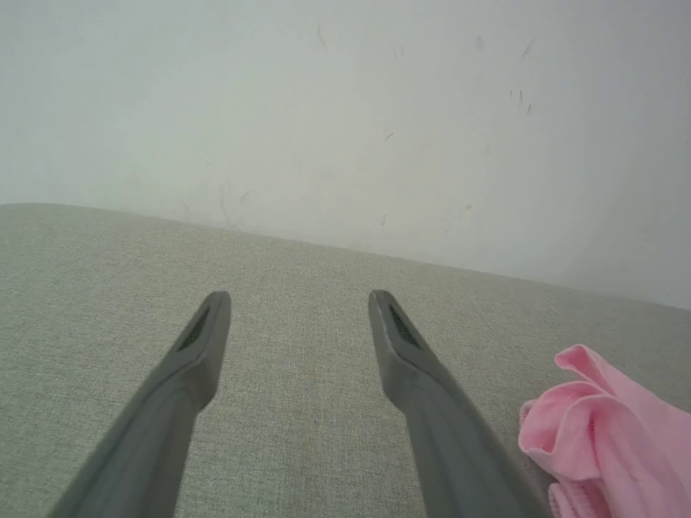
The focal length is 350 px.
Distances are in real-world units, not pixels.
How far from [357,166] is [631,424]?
0.446m

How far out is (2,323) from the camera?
222mm

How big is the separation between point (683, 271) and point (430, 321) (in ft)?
1.983

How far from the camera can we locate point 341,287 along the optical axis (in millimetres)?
350

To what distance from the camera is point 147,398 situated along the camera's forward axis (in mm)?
63

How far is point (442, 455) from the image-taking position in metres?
0.063

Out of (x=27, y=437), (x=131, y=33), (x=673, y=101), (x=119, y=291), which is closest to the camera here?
(x=27, y=437)

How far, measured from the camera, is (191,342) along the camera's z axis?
8.1 centimetres

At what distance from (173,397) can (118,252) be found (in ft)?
1.061

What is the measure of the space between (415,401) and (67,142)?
2.156 feet

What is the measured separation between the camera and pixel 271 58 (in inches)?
18.47

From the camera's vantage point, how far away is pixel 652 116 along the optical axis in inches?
20.37

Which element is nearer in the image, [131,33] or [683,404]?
[683,404]

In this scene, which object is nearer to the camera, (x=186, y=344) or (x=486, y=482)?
(x=486, y=482)

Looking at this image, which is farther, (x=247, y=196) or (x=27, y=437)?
(x=247, y=196)

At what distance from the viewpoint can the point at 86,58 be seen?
456 mm

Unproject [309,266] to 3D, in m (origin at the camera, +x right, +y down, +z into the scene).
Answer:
(-0.039, 0.008, 0.377)

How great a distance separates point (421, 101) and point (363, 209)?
174 mm

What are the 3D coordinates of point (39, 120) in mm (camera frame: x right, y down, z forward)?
(-463, -212, 491)

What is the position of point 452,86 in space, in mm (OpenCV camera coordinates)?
(143, -232, 494)

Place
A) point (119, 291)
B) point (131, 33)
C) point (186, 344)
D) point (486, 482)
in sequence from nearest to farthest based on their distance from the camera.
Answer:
point (486, 482), point (186, 344), point (119, 291), point (131, 33)

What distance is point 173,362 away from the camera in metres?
0.073

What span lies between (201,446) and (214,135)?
0.454 metres
